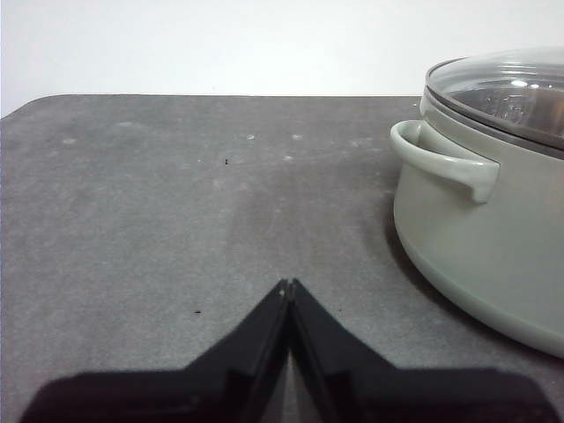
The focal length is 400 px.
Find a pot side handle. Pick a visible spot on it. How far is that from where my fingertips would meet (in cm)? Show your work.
Where the fingertips would meet: at (288, 292), depth ~ 13.3 cm
Pot side handle: at (477, 172), depth ~ 21.5 cm
Forward = object depth - fingertip depth = 21.5 - 13.3 = 8.2 cm
Right of the fingertips ~ 10.1 cm
Down from the fingertips ~ -4.8 cm
Total distance = sqrt(forward**2 + right**2 + down**2) = sqrt(8.2**2 + 10.1**2 + (-4.8)**2) = 13.9 cm
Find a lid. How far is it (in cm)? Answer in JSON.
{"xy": [517, 105], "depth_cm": 35.5}
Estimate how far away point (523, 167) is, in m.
0.205
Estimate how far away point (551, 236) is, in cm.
20.7
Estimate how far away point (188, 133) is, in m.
0.561
